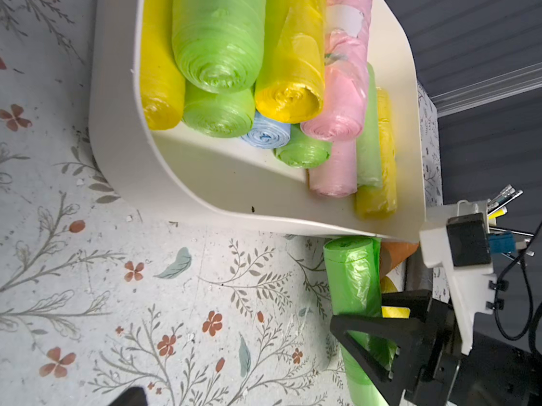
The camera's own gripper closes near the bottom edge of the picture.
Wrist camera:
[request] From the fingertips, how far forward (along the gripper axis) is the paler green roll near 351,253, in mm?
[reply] ~159 millimetres
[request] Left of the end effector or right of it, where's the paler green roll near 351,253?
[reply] Right
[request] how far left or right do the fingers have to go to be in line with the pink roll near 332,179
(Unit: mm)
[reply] 28 millimetres to the right
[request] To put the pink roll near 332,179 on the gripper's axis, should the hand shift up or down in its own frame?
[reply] Down
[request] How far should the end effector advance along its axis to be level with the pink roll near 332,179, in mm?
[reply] ~239 millimetres
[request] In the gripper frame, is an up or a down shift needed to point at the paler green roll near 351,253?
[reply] Down
